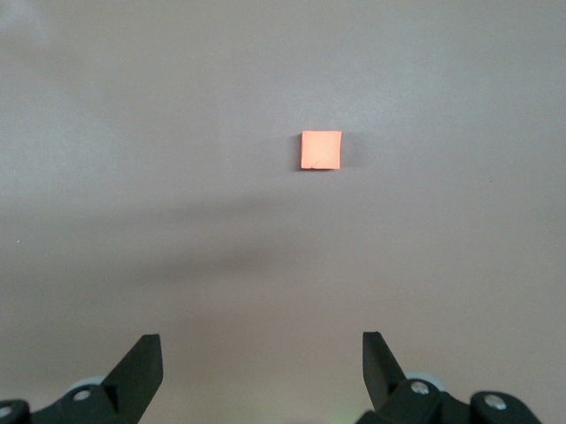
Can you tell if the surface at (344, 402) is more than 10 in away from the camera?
yep
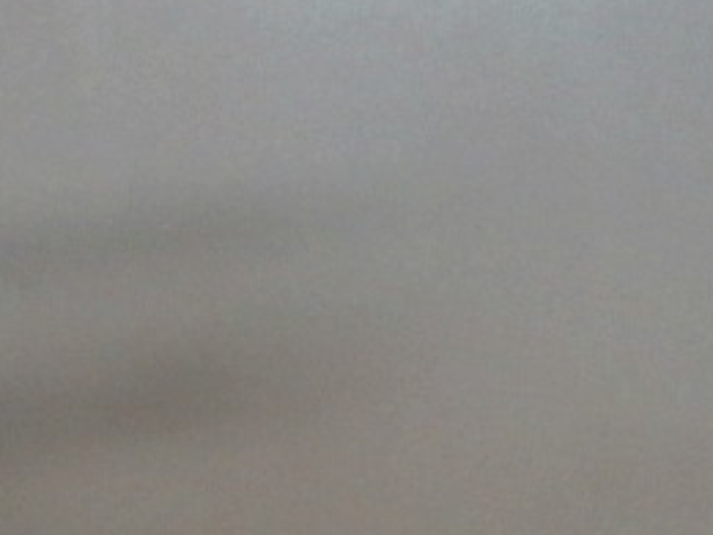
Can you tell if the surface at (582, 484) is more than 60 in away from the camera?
nope
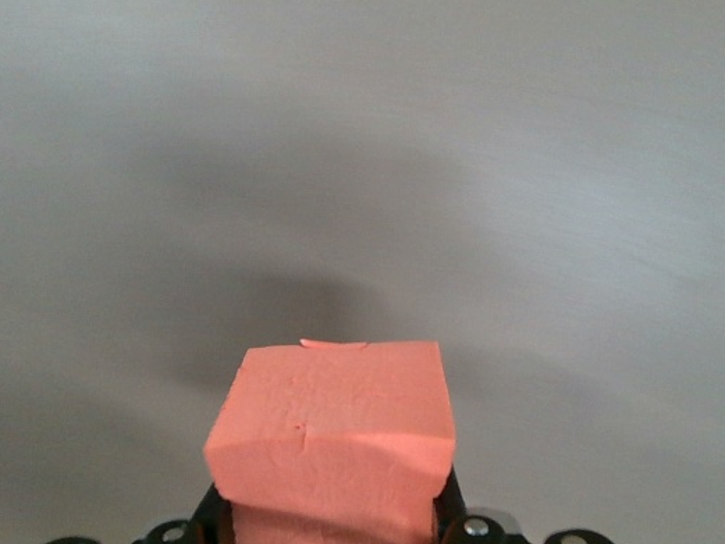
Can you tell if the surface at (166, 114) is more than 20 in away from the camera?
nope
